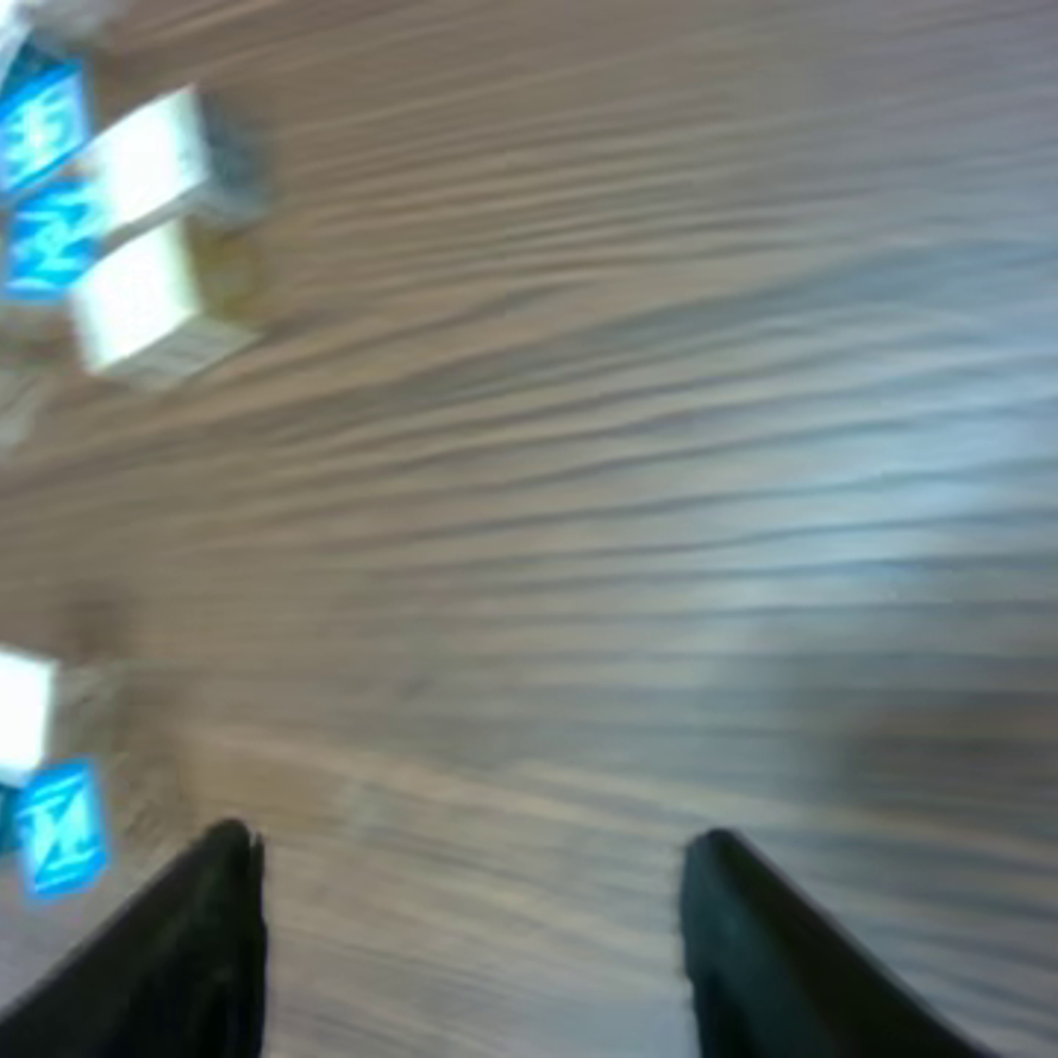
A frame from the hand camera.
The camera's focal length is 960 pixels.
How broad is the white picture cube at pixel (168, 160), in centimetres? Answer in JSON.
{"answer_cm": 3}
Estimate depth: the white picture cube at pixel (168, 160). (in centimetres) Answer in JSON.
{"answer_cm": 25}
How much length does the white picture cube at pixel (168, 160) have, in centimetres? Answer in JSON.
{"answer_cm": 4}
